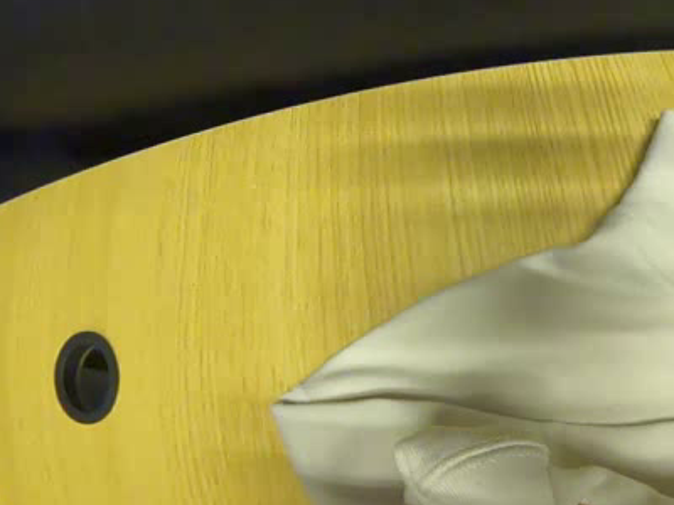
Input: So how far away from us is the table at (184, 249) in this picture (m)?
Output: 0.244 metres
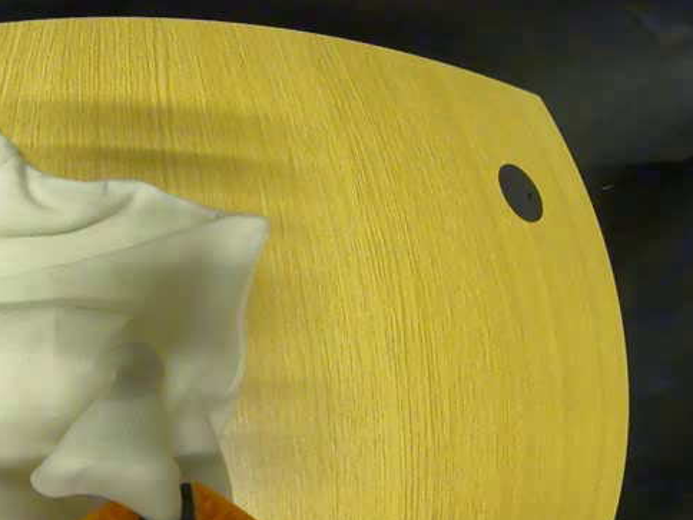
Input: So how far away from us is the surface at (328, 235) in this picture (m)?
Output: 0.255 metres
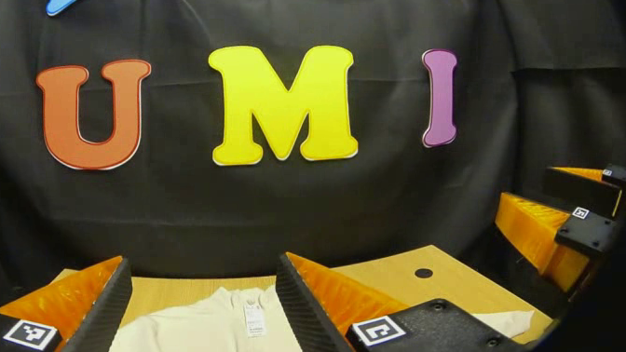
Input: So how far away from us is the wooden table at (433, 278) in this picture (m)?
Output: 0.678 metres
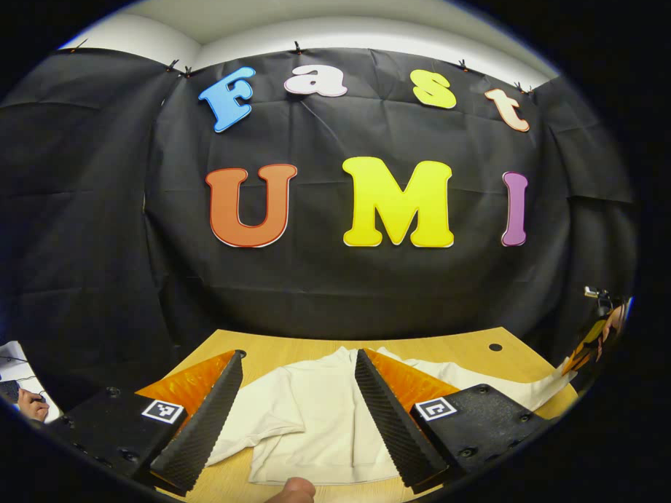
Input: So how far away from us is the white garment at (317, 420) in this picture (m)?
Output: 0.321 metres
